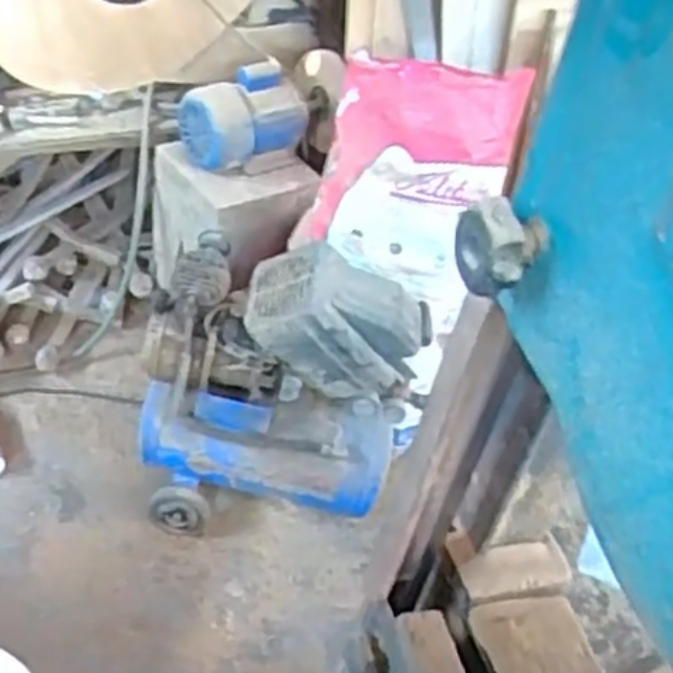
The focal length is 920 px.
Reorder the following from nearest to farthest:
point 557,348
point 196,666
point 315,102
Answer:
point 557,348, point 196,666, point 315,102

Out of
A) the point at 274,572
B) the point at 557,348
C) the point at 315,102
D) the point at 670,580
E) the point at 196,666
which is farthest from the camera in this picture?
the point at 315,102

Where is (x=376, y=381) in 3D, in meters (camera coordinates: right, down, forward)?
(0.068, 0.078, 1.594)

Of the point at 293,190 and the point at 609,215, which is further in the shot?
the point at 293,190

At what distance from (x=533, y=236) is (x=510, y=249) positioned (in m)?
0.032

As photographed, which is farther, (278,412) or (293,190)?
(293,190)

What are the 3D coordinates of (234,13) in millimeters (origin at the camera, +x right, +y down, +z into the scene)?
(-213, -665, 1925)

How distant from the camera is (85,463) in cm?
180.3

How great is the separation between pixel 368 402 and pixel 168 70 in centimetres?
83.2

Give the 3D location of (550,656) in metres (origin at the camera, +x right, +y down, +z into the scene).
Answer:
(0.150, 0.226, 0.648)

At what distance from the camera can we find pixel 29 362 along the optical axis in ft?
6.493

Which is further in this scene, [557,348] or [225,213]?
[225,213]

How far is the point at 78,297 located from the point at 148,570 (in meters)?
0.729

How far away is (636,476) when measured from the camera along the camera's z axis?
385 millimetres

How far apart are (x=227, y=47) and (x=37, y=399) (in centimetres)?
84.1

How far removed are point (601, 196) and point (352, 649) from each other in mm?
407

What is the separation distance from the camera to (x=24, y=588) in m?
1.609

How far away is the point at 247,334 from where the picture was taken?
1.550 meters

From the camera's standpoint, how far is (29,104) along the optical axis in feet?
6.260

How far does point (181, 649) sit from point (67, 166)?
1.371 metres

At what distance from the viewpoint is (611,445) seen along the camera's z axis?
0.401 m

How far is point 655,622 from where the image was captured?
1.242ft

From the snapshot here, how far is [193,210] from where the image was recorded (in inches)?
73.35
